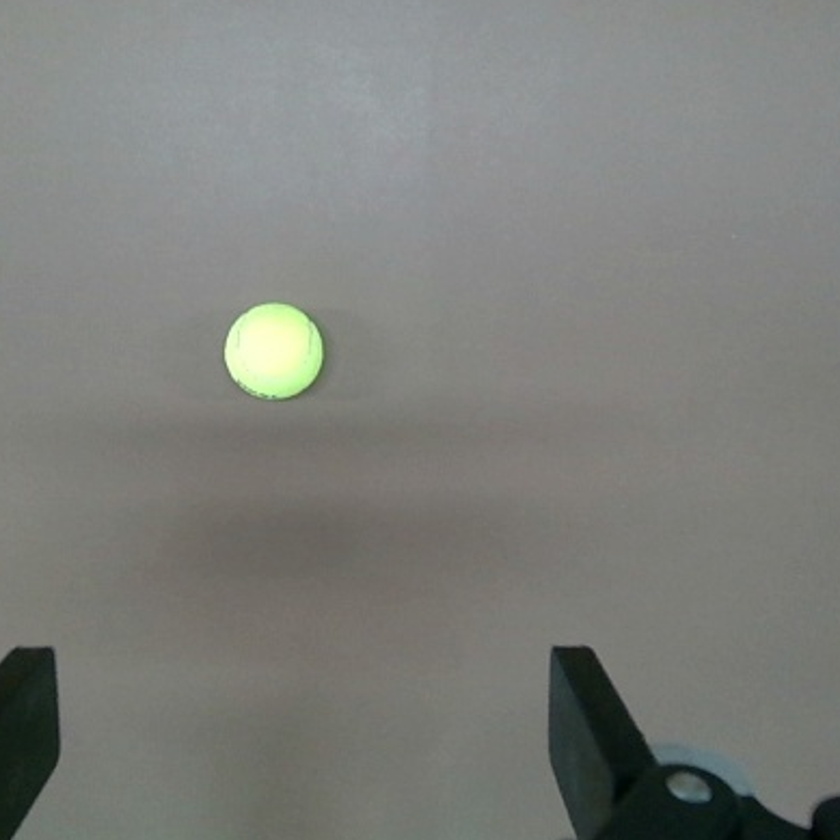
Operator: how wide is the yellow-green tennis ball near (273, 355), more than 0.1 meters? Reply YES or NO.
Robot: NO
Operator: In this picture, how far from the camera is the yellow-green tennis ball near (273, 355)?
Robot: roughly 0.560 meters
